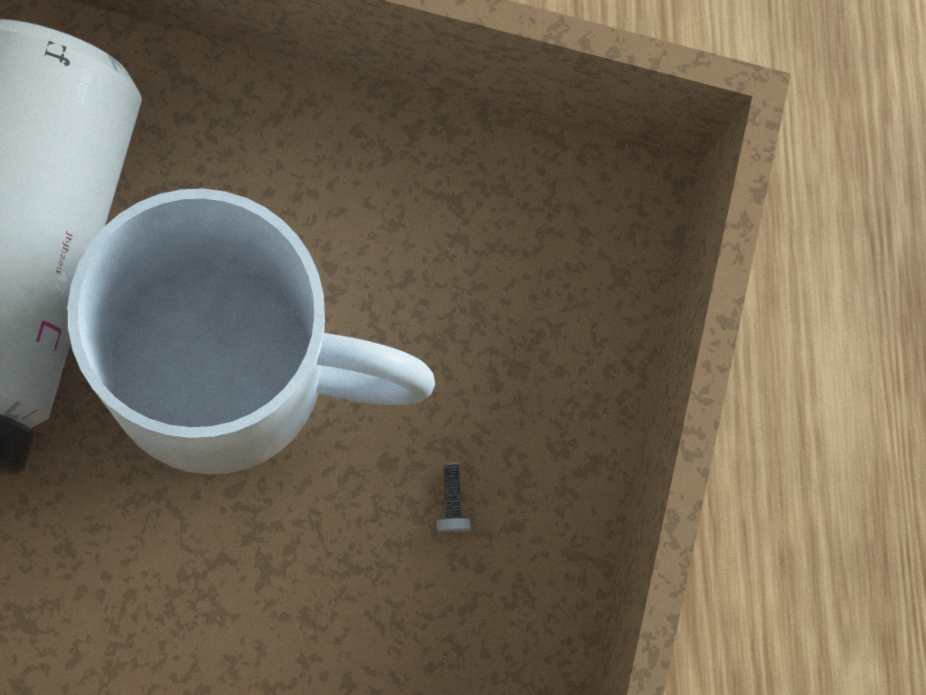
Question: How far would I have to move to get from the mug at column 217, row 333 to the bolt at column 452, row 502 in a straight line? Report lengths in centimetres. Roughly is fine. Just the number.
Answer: 10

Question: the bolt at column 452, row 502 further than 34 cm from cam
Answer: Yep

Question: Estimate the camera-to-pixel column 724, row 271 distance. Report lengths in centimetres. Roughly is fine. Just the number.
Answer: 52

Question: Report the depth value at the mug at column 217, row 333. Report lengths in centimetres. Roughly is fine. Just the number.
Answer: 57

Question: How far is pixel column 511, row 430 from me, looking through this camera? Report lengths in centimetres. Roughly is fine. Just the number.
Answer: 58

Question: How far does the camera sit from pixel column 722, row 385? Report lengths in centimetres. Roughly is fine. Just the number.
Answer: 51

